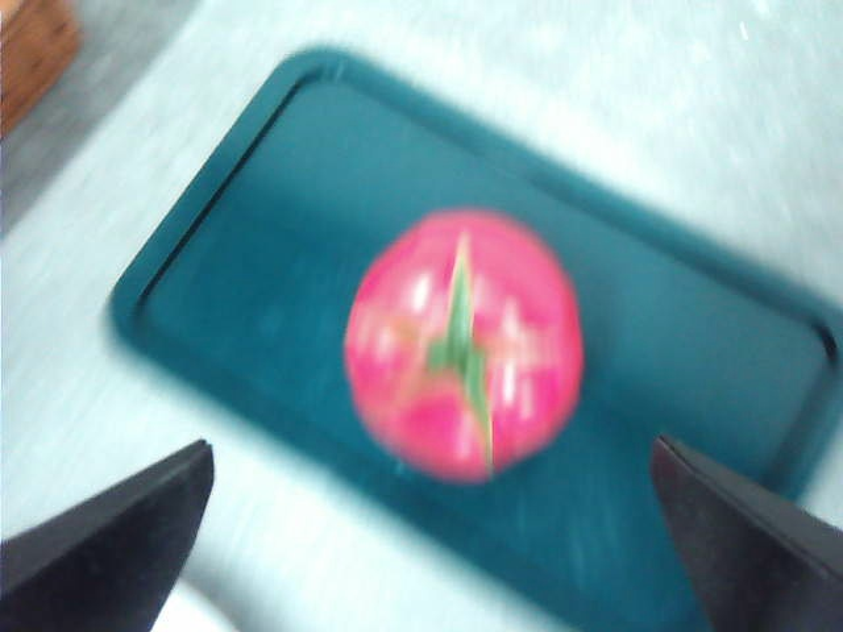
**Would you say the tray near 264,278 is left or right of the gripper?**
left

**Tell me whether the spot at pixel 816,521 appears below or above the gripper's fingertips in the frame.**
below

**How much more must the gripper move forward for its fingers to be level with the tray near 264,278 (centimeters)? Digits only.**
12.7

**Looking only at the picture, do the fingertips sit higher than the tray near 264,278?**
no

